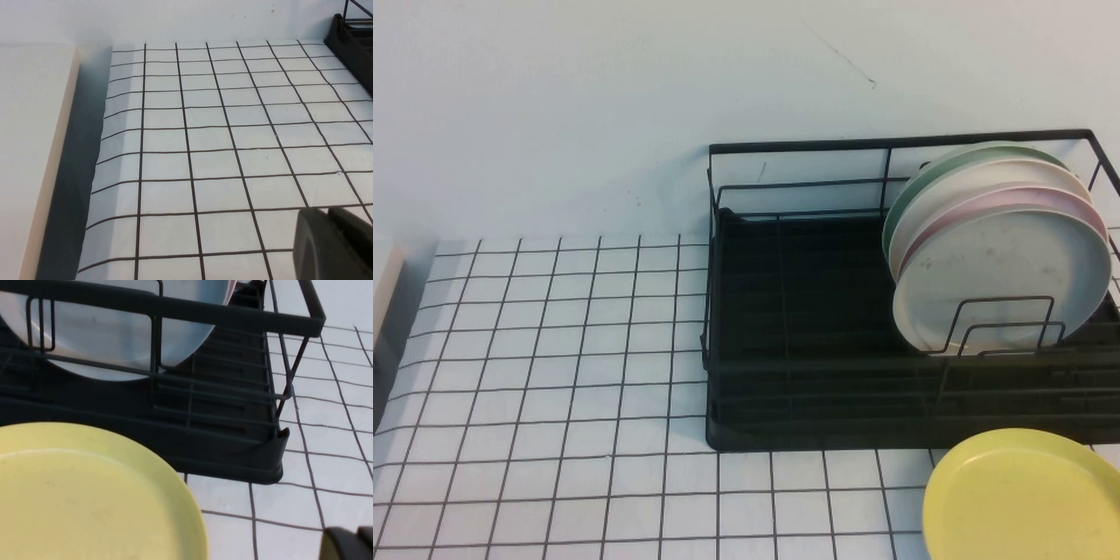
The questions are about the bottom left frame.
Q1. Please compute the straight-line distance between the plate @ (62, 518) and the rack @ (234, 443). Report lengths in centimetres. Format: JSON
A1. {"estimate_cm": 13.9}

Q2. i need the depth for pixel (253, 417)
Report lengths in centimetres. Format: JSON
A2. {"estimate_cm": 37.8}

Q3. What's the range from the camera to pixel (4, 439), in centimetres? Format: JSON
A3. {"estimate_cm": 30.2}

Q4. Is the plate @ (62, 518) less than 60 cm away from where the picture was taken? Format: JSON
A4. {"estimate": true}

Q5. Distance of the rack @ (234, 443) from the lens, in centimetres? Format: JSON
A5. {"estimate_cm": 34.7}

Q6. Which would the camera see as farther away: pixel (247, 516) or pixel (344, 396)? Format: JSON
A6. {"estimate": "pixel (344, 396)"}

